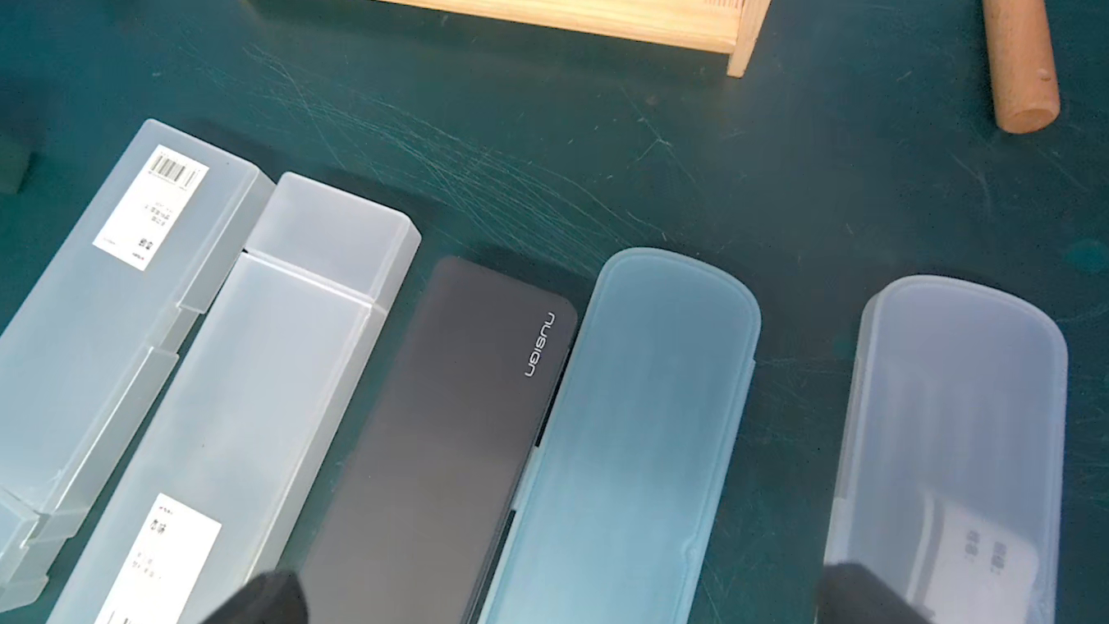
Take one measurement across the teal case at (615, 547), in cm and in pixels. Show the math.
Real size: about 7.6 cm
Edge pixels: (516, 516), (699, 574)
Size in pixels = sqrt((699 - 516)^2 + (574 - 516)^2) = 192 px
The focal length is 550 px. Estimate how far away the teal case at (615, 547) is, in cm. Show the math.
Distance = focal length * real size / size in pixels = 550 * 7.6 / 192 = 21.8 cm
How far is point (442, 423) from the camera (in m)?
0.237
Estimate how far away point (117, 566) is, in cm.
23.1
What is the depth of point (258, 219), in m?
0.273
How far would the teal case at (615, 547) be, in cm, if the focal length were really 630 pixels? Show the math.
Distance = focal length * real size / size in pixels = 630 * 7.6 / 192 = 24.9 cm
